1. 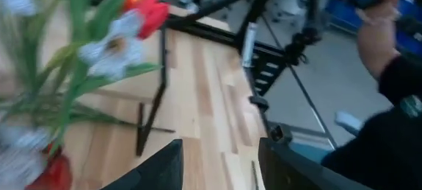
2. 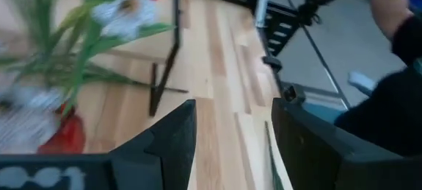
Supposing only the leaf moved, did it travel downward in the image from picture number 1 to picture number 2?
no
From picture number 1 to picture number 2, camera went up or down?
down
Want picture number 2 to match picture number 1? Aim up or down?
up
